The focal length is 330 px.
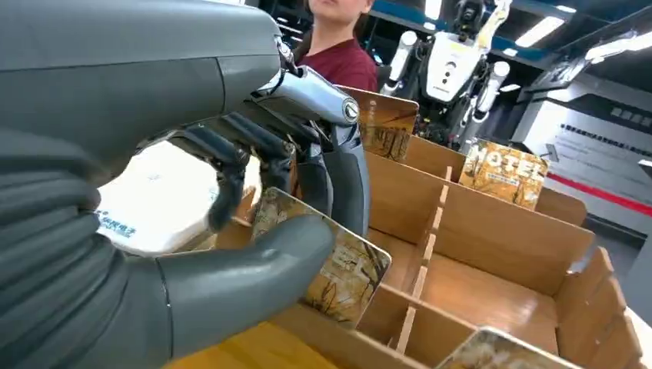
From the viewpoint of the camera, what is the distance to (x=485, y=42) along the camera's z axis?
1593mm

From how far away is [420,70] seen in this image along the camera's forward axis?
1652 millimetres

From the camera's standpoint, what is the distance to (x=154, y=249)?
0.20m

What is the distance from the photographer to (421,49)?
1.65 meters

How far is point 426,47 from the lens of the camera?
1642mm

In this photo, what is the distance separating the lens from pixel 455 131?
1.78m

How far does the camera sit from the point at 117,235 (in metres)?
0.20

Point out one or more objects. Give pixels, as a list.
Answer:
- card (339, 273)

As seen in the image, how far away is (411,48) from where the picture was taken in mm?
1655
